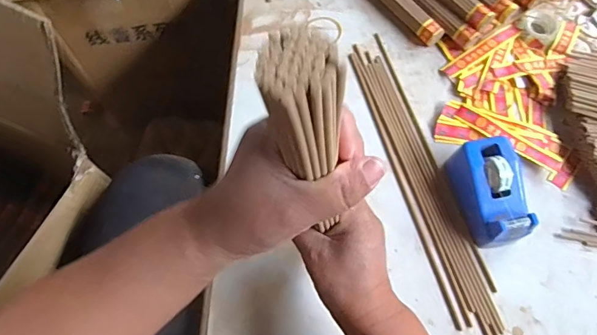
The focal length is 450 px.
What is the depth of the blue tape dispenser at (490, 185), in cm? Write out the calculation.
Edge pixels: (474, 140), (506, 244)
True size ≈ 10.8 cm
Size in pixels = √((506 − 474)² + (244 − 140)²) = 109 px
Distance from the camera = focal length × true size ÷ size in pixels = 450 × 10.8 ÷ 109 = 44.6 cm
